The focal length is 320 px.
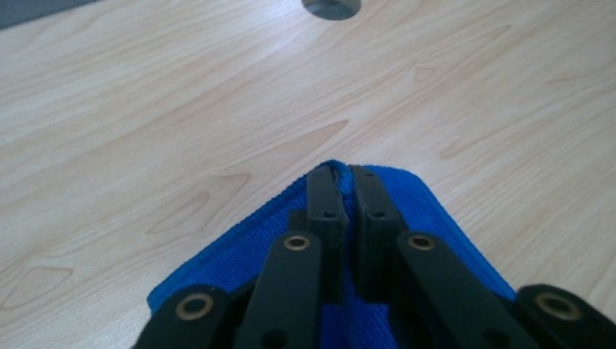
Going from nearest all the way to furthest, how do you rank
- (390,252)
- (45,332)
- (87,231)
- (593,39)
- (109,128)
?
(390,252), (45,332), (87,231), (109,128), (593,39)

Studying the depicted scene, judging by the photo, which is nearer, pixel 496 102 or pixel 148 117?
pixel 148 117

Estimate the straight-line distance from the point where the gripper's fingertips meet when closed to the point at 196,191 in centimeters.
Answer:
9.6

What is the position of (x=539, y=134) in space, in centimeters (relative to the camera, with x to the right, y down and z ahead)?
(15.6, -2.7, 21.1)

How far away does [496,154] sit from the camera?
0.20 meters

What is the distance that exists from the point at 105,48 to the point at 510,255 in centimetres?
28.9

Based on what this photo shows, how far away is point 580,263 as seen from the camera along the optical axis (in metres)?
0.17

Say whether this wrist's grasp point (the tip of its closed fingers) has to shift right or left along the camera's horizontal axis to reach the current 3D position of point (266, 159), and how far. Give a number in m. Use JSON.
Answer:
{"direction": "left", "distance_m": 0.035}

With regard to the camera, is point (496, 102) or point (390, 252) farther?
point (496, 102)

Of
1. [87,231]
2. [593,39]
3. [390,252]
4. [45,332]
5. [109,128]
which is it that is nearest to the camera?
[390,252]

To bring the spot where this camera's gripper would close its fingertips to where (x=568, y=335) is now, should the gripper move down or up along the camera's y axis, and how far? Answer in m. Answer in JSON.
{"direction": "down", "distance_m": 0.018}

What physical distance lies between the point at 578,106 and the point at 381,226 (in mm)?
237

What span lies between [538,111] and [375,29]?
131 millimetres

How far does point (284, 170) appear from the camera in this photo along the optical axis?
7.32 inches

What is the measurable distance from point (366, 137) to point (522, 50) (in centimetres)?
15.8

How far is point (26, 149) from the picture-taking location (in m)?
0.18

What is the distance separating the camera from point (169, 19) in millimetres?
235

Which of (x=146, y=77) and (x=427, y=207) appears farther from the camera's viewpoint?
(x=146, y=77)

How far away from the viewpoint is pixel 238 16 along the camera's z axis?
0.790ft

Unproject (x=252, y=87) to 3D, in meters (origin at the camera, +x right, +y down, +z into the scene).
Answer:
(-0.038, -0.058, 0.211)

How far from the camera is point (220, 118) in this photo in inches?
7.83

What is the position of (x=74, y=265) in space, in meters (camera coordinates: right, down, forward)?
(-0.116, 0.045, 0.155)

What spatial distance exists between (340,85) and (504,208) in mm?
129

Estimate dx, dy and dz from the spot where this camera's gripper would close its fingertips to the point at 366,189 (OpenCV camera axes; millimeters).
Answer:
(8, -3, -19)

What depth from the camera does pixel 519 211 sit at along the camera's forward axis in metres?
0.18

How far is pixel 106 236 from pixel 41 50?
14.9 centimetres

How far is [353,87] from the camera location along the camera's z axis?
0.714 ft
